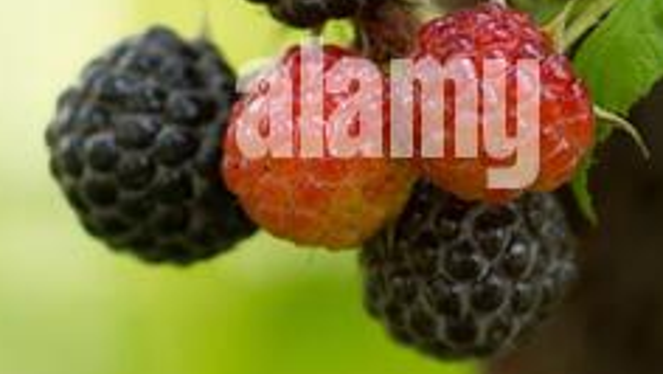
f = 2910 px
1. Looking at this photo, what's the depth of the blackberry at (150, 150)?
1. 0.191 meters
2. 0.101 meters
1
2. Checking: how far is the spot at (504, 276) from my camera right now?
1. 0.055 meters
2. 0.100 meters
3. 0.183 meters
3
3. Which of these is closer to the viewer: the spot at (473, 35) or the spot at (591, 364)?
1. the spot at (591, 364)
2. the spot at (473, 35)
2
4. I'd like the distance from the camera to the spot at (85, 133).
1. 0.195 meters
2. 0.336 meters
1
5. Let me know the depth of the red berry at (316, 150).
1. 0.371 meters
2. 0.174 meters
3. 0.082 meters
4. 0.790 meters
2
